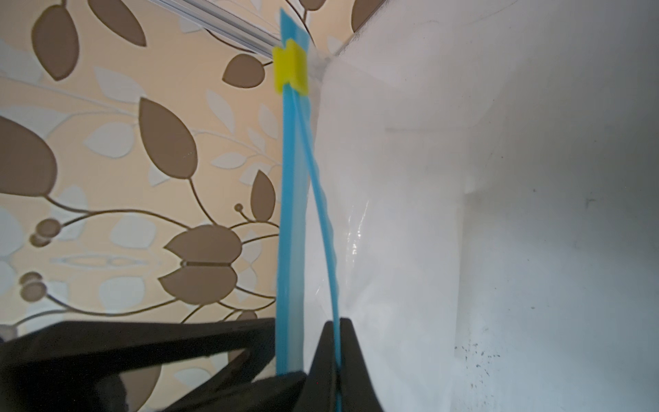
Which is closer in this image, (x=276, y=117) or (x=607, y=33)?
(x=607, y=33)

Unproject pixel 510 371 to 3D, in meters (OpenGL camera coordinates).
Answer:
(0.123, -0.114, -0.164)

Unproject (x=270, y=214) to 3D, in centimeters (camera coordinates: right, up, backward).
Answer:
(-16.2, -3.2, -55.5)

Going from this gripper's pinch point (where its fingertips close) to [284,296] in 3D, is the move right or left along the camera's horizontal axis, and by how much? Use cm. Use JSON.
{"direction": "left", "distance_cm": 2.2}

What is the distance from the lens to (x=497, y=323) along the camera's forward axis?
0.175 m

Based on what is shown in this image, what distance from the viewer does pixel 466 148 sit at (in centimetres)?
21.6

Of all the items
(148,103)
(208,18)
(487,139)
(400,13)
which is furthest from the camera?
(208,18)

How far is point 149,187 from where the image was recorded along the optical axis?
43.3 centimetres

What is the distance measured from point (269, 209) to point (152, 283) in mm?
256

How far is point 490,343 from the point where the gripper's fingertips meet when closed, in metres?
0.153

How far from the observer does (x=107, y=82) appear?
0.405 m

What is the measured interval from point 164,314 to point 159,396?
0.137 meters

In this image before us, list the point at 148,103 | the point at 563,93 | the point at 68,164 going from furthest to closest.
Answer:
the point at 148,103 > the point at 68,164 > the point at 563,93

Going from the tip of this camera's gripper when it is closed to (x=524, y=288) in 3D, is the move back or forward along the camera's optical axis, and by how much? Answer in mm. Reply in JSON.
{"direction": "forward", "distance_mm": 70}

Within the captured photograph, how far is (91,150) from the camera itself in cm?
39.3

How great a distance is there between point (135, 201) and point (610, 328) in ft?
1.981

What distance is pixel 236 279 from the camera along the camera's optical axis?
51.6 cm

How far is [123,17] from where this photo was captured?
0.419 meters

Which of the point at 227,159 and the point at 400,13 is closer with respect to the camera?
the point at 400,13

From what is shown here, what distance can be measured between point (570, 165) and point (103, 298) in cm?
63.9

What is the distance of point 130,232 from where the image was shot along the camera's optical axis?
419 millimetres

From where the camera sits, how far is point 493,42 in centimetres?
20.9

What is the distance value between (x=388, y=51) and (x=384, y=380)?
405 mm

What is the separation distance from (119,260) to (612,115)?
63.6cm

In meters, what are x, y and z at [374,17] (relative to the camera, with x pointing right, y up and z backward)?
(0.062, 0.289, -0.389)

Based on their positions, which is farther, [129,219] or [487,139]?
[129,219]

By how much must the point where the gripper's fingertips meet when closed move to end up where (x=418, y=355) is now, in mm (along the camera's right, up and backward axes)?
(80, -93, -133)
